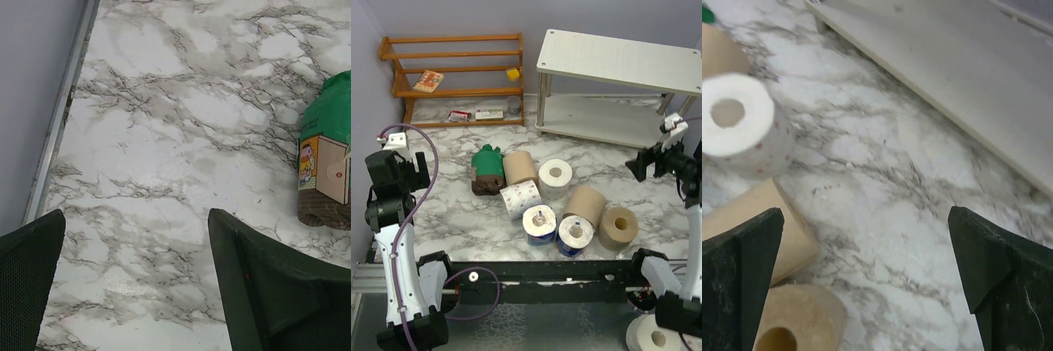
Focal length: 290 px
Measured against the claw, the green pack at pixel x=345, y=146 lies right.
To be level with the green pack at pixel x=345, y=146, the gripper must still advance 11.4cm.
